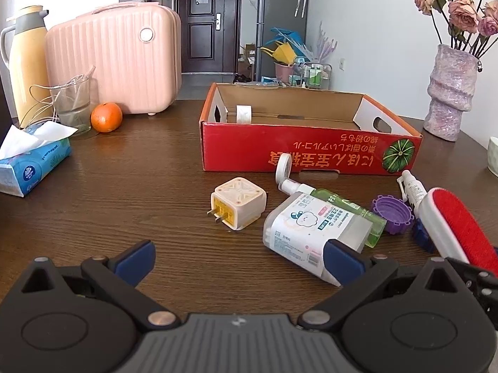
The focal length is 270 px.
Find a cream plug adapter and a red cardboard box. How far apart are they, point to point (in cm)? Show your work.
Cream plug adapter: at (237, 202), depth ≈ 25.4 cm
Red cardboard box: at (309, 149), depth ≈ 33.9 cm
Difference across the image ≈ 11.1 cm
Depth difference = 33.9 - 25.4 = 8.5 cm
Distance = √(difference across the image² + depth difference²) = √(11.1² + 8.5²) = 14.0 cm
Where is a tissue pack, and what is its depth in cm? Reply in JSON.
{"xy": [25, 164], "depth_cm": 28.2}
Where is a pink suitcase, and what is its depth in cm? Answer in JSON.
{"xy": [115, 58], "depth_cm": 45.2}
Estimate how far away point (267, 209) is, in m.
0.297
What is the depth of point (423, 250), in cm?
23.7
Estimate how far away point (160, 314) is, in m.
0.061
